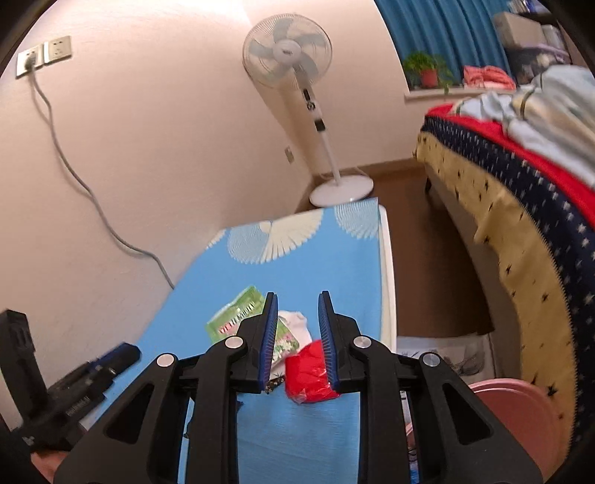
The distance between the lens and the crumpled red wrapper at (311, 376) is 213 millimeters.
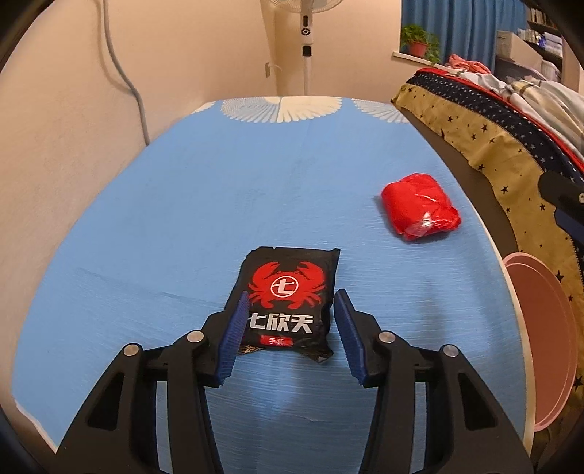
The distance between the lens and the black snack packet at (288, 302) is 123 millimeters.
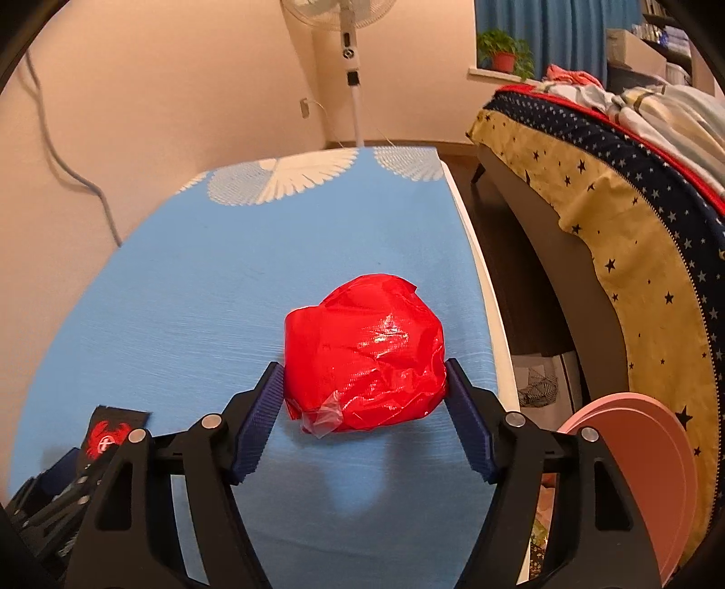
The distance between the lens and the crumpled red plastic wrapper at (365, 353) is 107 millimeters.
